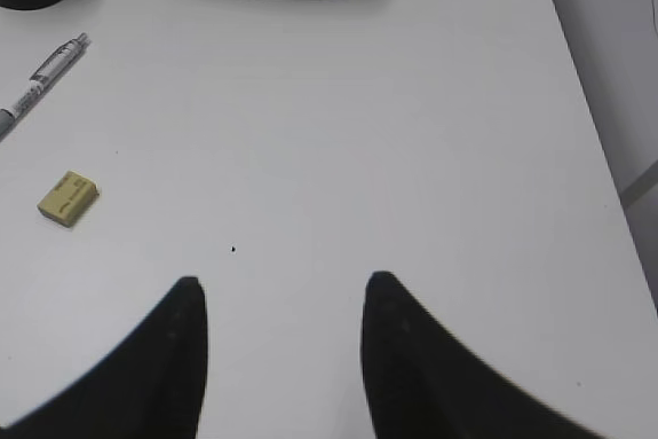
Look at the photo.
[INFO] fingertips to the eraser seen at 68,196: 27 centimeters.
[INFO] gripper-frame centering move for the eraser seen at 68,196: 13 centimeters left, then 7 centimeters down.
